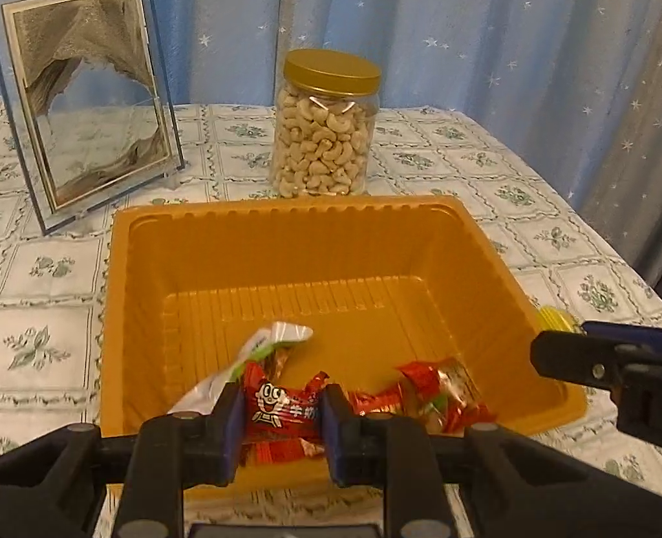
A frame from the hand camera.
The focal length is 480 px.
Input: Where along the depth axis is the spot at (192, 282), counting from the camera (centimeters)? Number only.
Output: 35.0
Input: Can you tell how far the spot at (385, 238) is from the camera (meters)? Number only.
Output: 0.382
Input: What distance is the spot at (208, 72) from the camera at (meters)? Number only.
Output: 0.630
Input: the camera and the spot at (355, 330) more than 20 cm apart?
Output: yes
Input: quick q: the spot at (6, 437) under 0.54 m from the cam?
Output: yes
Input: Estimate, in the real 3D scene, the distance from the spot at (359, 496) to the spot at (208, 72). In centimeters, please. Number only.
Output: 58.7
